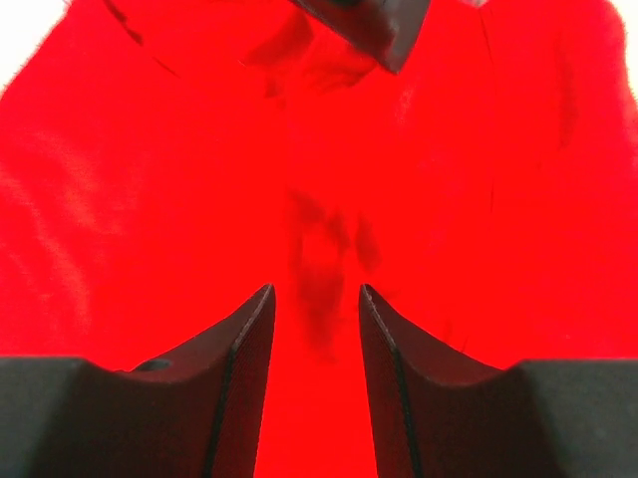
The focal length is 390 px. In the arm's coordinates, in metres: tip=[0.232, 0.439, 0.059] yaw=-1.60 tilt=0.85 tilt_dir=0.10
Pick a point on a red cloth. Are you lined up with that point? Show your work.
Red cloth: pixel (202, 163)
Going straight down, the gripper lands at: (326, 283)
Offset right in the picture ≈ -0.059 m
Offset up in the picture ≈ 0.055 m
Picture right, in the arm's axes = (cos(yaw), sin(yaw)) = (cos(-1.60), sin(-1.60)) = (-0.029, -1.000)
Picture up, in the arm's axes = (-sin(yaw), cos(yaw)) = (1.000, -0.029)
Move = offset right × picture right + offset up × picture up = -0.059 × (-0.029, -1.000) + 0.055 × (1.000, -0.029) = (0.057, 0.057) m
New position = tip + move = (0.232, 0.439) + (0.057, 0.057) = (0.289, 0.496) m
Distance to move = √(0.057² + 0.057²) = 0.081 m
Lined up (within 0.02 m)? 0.081 ≥ 0.02, so no
